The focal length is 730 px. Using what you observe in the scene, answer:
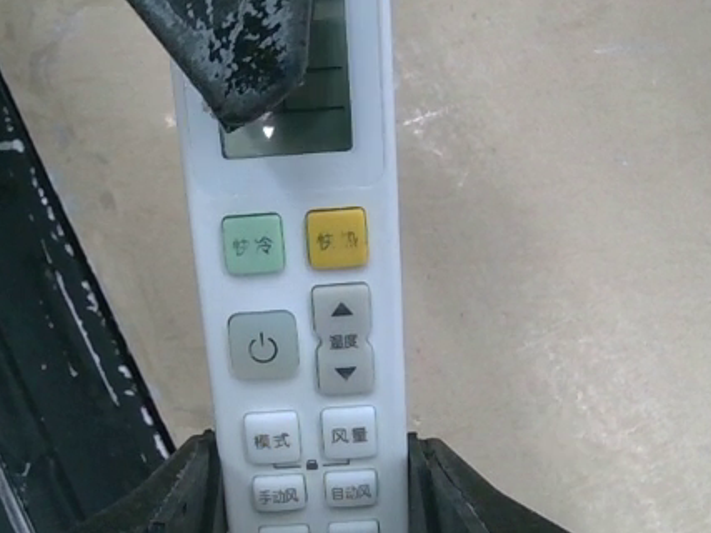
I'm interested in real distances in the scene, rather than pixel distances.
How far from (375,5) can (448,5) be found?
0.840 ft

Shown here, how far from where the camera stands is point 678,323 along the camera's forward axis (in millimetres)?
331

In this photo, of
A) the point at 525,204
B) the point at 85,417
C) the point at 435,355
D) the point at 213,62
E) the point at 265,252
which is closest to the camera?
the point at 213,62

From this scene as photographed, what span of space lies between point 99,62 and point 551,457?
0.266 m

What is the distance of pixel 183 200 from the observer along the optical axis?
1.038 feet

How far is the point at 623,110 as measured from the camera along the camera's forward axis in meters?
0.351

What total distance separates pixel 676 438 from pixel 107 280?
25.8cm

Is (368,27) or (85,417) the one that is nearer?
(368,27)

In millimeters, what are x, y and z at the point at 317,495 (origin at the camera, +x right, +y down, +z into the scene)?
(-7, 43, 133)

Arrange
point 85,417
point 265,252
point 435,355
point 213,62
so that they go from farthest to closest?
point 435,355
point 85,417
point 265,252
point 213,62

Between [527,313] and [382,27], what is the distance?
0.749 feet

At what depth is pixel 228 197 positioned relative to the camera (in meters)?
0.119

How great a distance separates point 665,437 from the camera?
12.54 inches

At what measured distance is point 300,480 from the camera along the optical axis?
0.130 m

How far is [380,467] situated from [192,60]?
7.8 centimetres

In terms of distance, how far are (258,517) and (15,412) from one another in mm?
194

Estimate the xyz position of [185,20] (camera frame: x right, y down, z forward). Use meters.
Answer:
(-0.022, -0.031, 0.094)

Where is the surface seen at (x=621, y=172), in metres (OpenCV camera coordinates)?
(0.124, -0.043, 0.344)

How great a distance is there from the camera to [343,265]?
12.2 centimetres

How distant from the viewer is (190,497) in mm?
104

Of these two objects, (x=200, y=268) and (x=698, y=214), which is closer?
(x=200, y=268)

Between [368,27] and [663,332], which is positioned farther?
[663,332]

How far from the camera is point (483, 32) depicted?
0.352 meters
